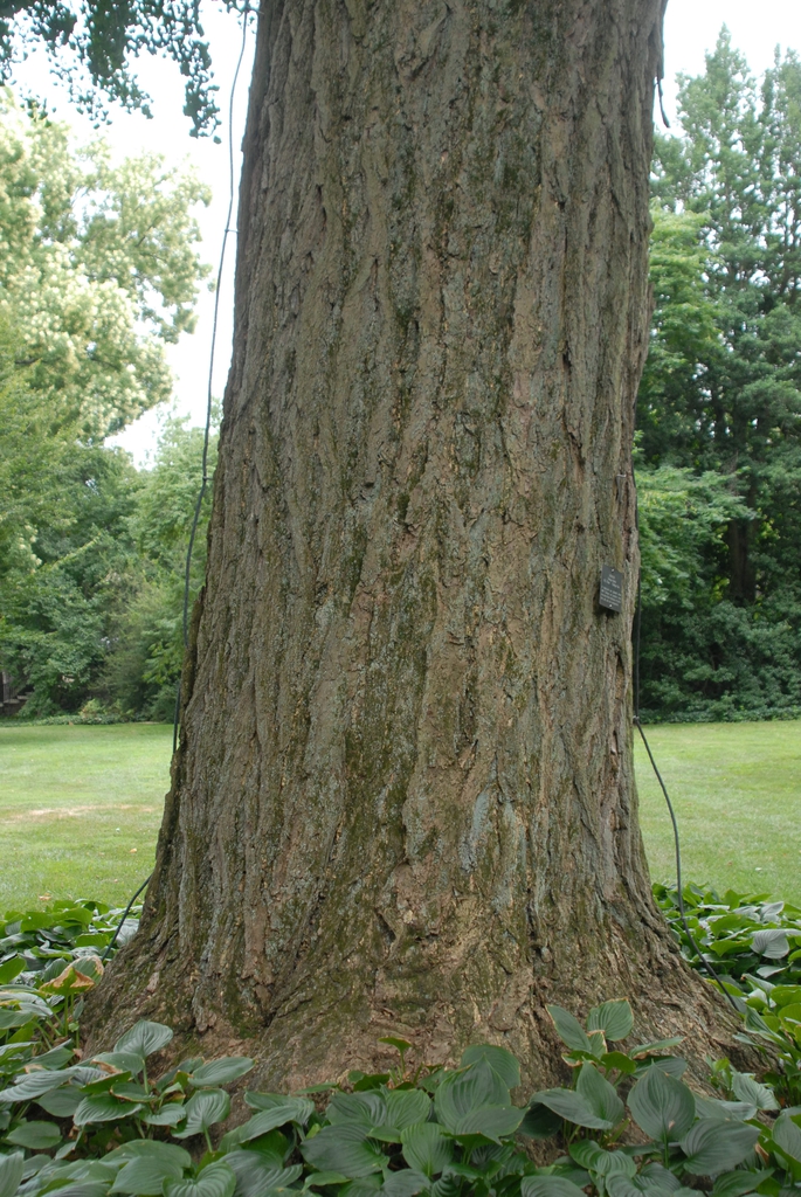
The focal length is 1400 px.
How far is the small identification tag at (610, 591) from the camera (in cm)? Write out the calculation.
Endpoints: (613, 567), (610, 609)
Actual size ≈ 15.6 cm
Apparent size = √((613 - 610)² + (609 - 567)²) = 42 px
Distance from the camera = focal length · actual size / apparent size = 1400 · 15.6 / 42 = 520.0 cm
